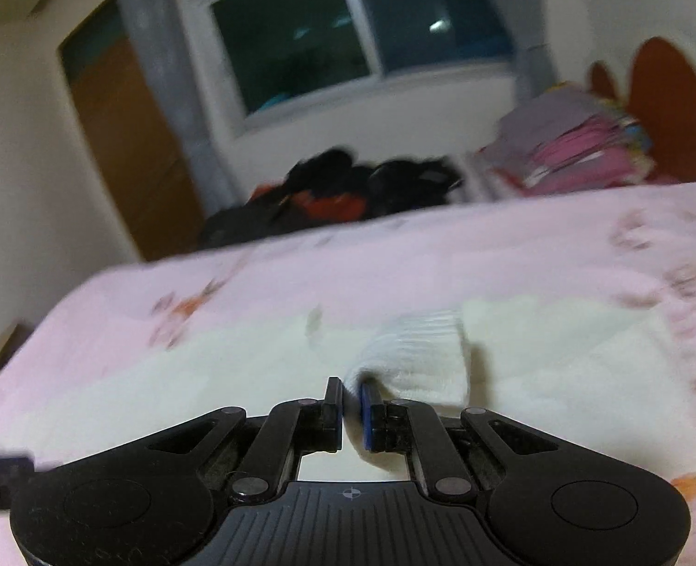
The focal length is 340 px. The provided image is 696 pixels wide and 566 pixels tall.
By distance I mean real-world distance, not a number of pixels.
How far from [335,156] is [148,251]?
69.95 inches

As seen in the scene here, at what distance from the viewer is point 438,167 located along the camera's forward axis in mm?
1218

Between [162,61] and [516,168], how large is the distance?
1.881m

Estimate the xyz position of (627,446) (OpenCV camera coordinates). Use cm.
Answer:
(17.3, 9.8, 14.2)

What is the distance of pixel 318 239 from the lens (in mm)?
514

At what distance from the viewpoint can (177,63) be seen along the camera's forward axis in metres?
1.462

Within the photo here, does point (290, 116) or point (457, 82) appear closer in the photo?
point (457, 82)

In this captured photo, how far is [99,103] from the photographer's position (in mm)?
1711

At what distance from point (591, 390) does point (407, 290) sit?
7.93 inches

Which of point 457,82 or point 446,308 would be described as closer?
point 446,308

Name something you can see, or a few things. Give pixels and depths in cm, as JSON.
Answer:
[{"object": "garment", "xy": [213, 377], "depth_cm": 31.2}]

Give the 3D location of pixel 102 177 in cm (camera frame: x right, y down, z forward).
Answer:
(-185.6, -82.5, 203.9)

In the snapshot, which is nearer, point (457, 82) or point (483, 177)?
point (483, 177)

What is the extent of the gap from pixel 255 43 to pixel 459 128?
4.053 feet

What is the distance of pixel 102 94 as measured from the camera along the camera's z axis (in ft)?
5.485

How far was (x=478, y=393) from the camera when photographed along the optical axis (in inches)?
8.60

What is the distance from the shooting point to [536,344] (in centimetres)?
23.5

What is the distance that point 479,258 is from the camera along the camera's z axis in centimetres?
35.3
